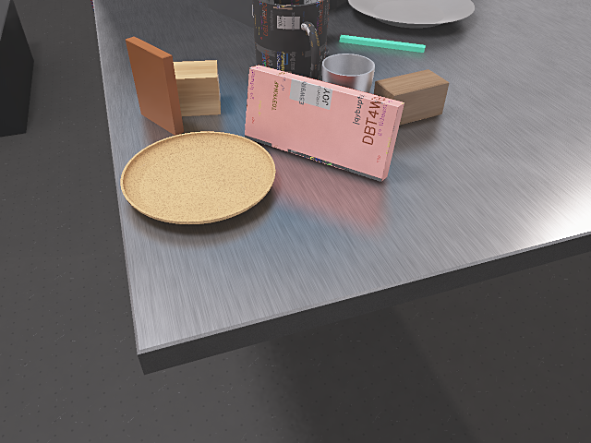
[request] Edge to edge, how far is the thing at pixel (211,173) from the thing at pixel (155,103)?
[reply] roughly 2.3 cm
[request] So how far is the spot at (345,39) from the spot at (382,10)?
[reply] roughly 15.6 cm
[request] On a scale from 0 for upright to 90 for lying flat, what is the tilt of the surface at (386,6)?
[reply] roughly 89 deg
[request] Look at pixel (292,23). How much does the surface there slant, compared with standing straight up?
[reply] roughly 1 deg
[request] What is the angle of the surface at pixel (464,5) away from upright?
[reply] roughly 66 deg
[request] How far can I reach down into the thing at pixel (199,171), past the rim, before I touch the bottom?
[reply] roughly 1.2 cm
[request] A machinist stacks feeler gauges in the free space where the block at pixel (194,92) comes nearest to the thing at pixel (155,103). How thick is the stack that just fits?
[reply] roughly 0.5 cm
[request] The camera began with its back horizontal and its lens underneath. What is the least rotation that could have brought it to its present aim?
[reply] roughly 49 deg
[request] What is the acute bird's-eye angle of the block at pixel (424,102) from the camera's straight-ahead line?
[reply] roughly 63 deg
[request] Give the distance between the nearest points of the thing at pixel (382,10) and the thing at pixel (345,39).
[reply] roughly 4.3 cm
